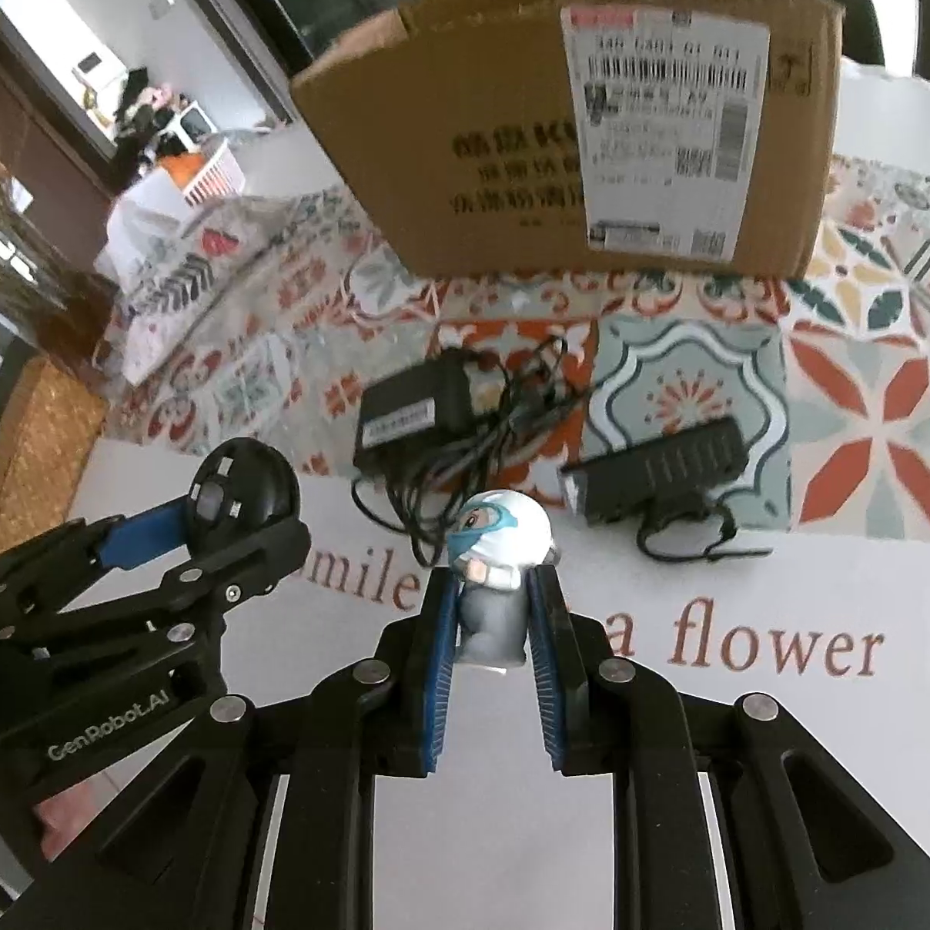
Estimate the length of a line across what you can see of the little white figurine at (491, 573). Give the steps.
Physical size ≈ 4.4 cm
Endpoints: (470, 664), (511, 491)
Size in pixels = √((511 - 470)² + (664 - 491)²) = 178 px
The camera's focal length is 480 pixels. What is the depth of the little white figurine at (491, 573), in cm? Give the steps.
Distance from the camera = focal length · physical size / size in pixels = 480 · 4.4 / 178 = 11.9 cm
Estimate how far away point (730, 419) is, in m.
0.16
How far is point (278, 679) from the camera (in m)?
0.20
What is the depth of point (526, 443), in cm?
21.3
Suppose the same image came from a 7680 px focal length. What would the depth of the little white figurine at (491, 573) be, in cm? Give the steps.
Distance from the camera = focal length · physical size / size in pixels = 7680 · 4.4 / 178 = 189.8 cm
